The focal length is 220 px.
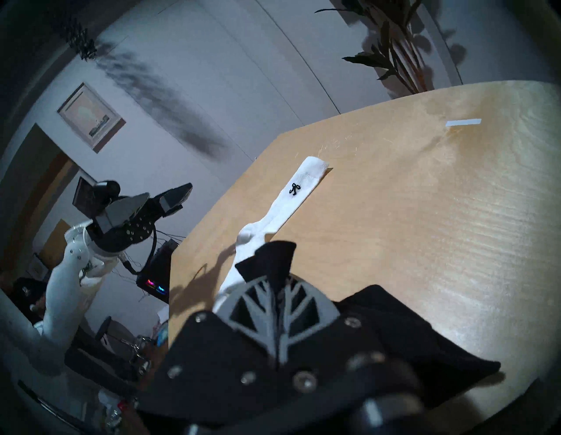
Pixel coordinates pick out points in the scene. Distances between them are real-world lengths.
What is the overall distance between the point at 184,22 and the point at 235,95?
3.030 feet

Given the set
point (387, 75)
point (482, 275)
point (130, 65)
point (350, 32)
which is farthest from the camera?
point (130, 65)

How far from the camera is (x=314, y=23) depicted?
5.051 ft

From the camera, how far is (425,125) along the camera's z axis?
10.18 inches

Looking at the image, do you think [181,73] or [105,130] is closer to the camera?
[105,130]

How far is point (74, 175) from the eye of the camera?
1900 millimetres

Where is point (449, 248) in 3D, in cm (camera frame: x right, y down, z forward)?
(13.2, 2.5, 14.7)

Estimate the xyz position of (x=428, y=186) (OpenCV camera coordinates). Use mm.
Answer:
(150, -30, 198)

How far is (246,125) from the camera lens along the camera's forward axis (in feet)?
7.402

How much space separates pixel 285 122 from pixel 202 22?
54.13 inches

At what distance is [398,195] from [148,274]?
80.10 inches

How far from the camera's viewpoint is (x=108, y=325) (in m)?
1.759

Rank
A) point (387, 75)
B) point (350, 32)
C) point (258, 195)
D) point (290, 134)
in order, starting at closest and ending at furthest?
point (258, 195) < point (290, 134) < point (387, 75) < point (350, 32)

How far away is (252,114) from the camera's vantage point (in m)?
2.264

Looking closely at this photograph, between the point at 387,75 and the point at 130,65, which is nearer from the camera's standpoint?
the point at 387,75

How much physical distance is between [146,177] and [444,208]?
226.6 centimetres

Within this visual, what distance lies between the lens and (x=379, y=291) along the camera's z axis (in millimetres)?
158

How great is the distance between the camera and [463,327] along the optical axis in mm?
108

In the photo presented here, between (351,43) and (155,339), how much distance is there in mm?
3309

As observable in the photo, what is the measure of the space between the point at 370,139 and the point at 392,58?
4.073 ft

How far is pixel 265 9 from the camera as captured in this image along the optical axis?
1694 mm

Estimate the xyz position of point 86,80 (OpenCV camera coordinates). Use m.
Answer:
(-1.743, -1.238, 1.510)

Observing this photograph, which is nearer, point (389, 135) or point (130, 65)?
point (389, 135)
